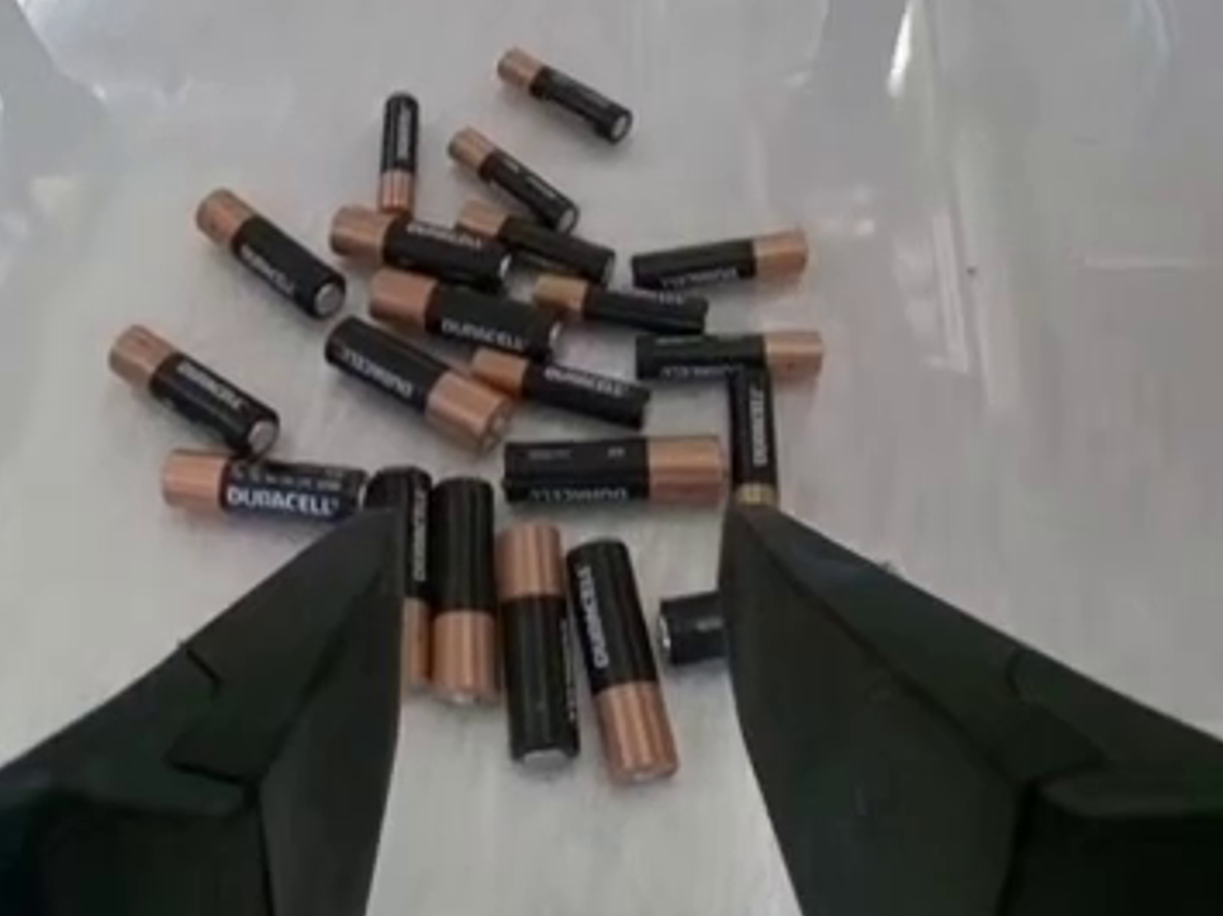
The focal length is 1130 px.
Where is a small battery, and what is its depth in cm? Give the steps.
Position in the image: (782, 350)
Opposite edges: (637, 356), (823, 356)
Span in the image = 823 - 637 = 186 px
Actual span ≈ 4.3 cm
Depth = focal length * actual span / span in the image = 1130 * 4.3 / 186 = 26.1 cm
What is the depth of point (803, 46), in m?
0.323
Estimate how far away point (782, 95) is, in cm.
31.4
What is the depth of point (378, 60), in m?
0.346
